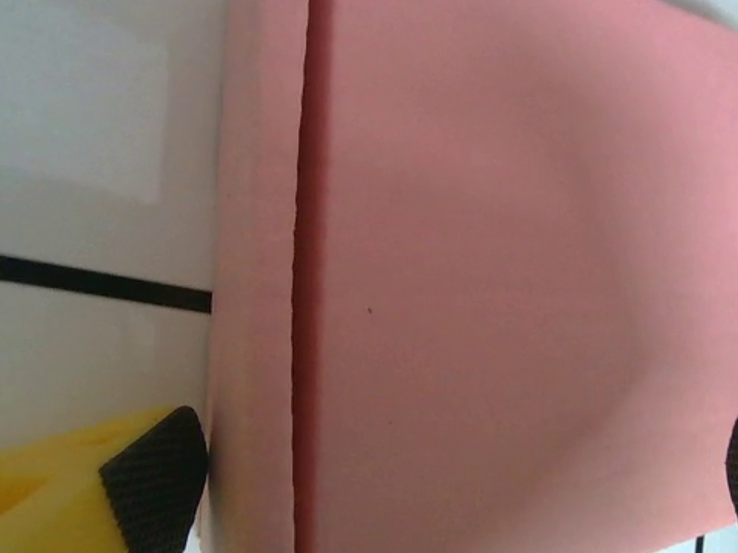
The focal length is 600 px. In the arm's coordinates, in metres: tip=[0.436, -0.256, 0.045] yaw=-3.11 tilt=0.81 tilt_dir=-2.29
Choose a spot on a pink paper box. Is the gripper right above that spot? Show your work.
Pink paper box: pixel (567, 259)
Spot straight below the gripper: (466, 436)
Gap right in the picture ≈ 0.016 m
Gap up in the picture ≈ 0.029 m
Picture right, in the arm's axes = (cos(yaw), sin(yaw)) = (cos(-3.11), sin(-3.11)) = (-1.000, -0.032)
Picture up, in the arm's axes = (-sin(yaw), cos(yaw)) = (0.032, -1.000)
Move = gap right × picture right + gap up × picture up = 0.016 × (-1.000, -0.032) + 0.029 × (0.032, -1.000) = (-0.015, -0.030) m
New position = tip + move = (0.436, -0.256) + (-0.015, -0.030) = (0.421, -0.286) m
Distance to move = √((-0.015)² + (-0.030)²) = 0.034 m
Lined up (within 0.02 m)? 0.034 ≥ 0.02, so no
